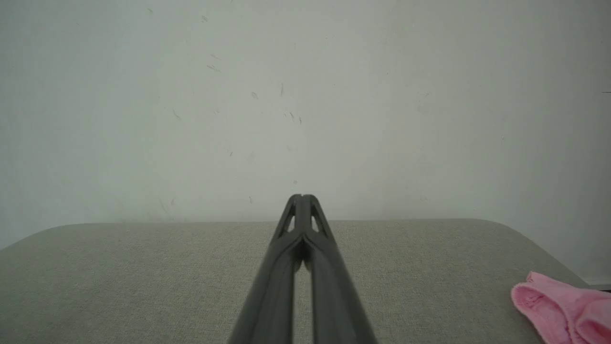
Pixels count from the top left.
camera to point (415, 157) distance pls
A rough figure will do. 20 inches
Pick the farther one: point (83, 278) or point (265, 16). point (265, 16)
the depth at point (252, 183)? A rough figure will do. 22 inches
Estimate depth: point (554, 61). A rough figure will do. 17 inches
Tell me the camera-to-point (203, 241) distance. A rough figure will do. 16 inches
